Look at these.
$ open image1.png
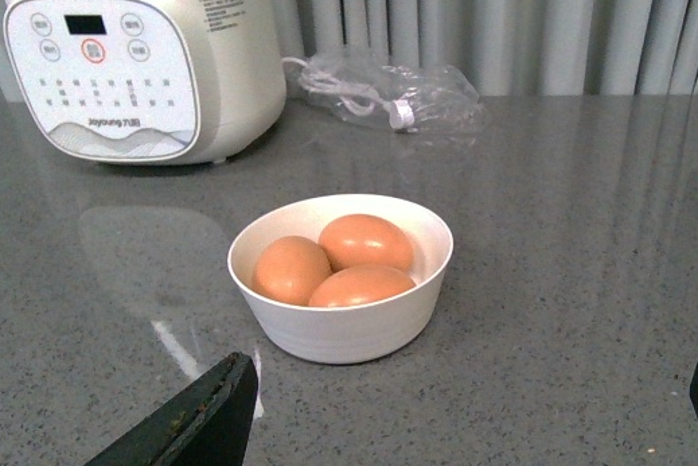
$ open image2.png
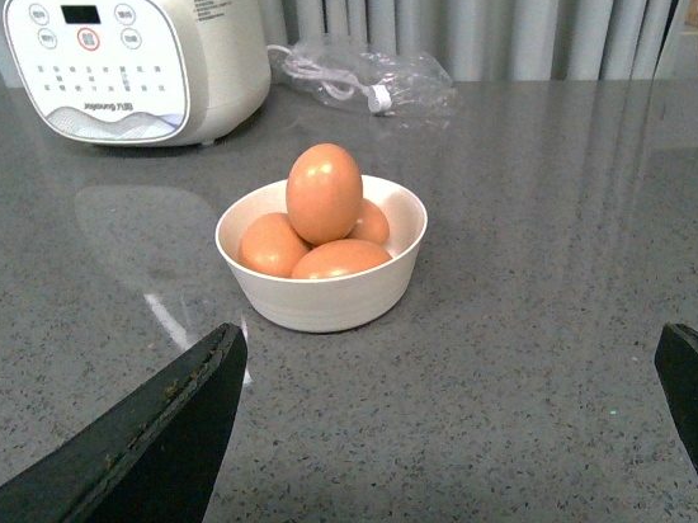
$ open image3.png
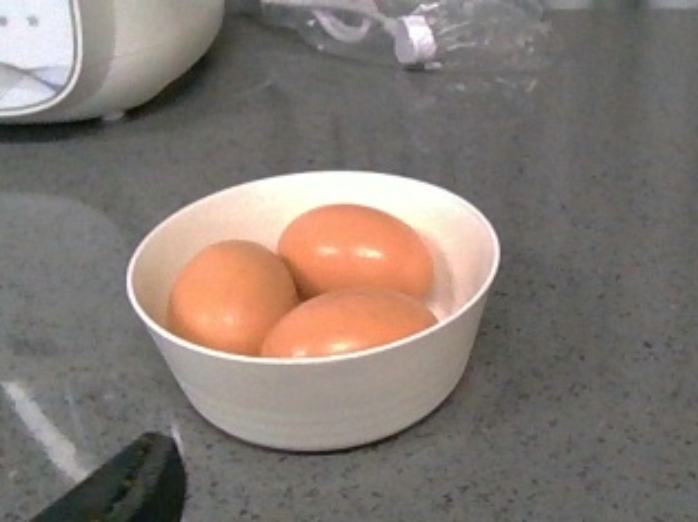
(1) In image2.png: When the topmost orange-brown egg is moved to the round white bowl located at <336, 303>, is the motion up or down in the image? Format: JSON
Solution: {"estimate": "down"}
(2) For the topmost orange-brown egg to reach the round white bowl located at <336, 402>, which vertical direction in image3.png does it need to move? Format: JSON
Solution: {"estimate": "down"}
